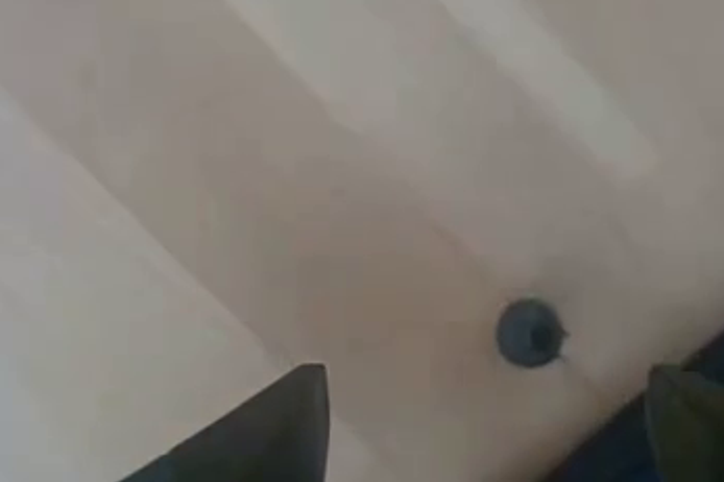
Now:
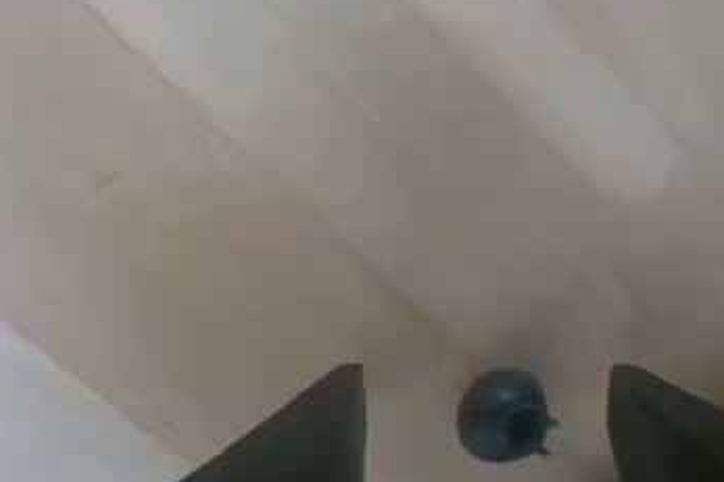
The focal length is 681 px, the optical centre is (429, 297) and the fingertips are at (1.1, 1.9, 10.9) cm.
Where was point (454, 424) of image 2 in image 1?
[493, 336]
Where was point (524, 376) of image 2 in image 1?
[545, 304]
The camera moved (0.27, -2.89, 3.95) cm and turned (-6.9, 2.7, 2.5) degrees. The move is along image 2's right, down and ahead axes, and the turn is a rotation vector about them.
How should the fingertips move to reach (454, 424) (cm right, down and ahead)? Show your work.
Match in image 1: (493, 336)
Lens distortion: small
With the camera's turn undone = (493, 336) rotated by (6.9, -2.7, -2.5) degrees = (461, 252)
Parallax in y = 252 - 424 = -172 px
Pixels from centre = 252 - 297 = -45 px
Depth = (focal length * move down - pixels from centre * move ahead) / parallax = (681 * (-2.89) - (-45) * 3.95) / (-172) = (-1968.09 - (-177.75)) / (-172) = -1790.34 / (-172) = 10.4 cm
Right of the camera = (x - centre x) * depth / focal length = (454 - 429) * 10.4 / 681 = 0.4 cm
Down from the camera = (y - centre y) * depth / focal length = (424 - 297) * 10.4 / 681 = 1.9 cm
From the fingertips = (right, down, depth) - fingertips = (0.4, 1.9, 10.4) - (1.1, 1.9, 10.9) = (-0.7, 0.0, -0.5) cm
Between the fingers? yes
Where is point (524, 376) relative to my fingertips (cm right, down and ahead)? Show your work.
Match in image 1: (545, 304)
Lens distortion: small
With the camera's turn undone = (545, 304) rotated by (6.9, -2.7, -2.5) degrees = (511, 218)
Parallax in y = 218 - 376 = -158 px
Pixels from centre = 218 - 297 = -79 px
Depth = (focal length * move down - pixels from centre * move ahead) / parallax = (681 * (-2.89) - (-79) * 3.95) / (-158) = (-1968.09 - (-312.05)) / (-158) = -1656.04 / (-158) = 10.5 cm
Right of the camera = (x - centre x) * depth / focal length = (524 - 429) * 10.5 / 681 = 1.5 cm
Down from the camera = (y - centre y) * depth / focal length = (376 - 297) * 10.5 / 681 = 1.2 cm
From the fingertips = (right, down, depth) - fingertips = (1.5, 1.2, 10.5) - (1.1, 1.9, 10.9) = (0.4, -0.7, -0.4) cm
Between the fingers? yes
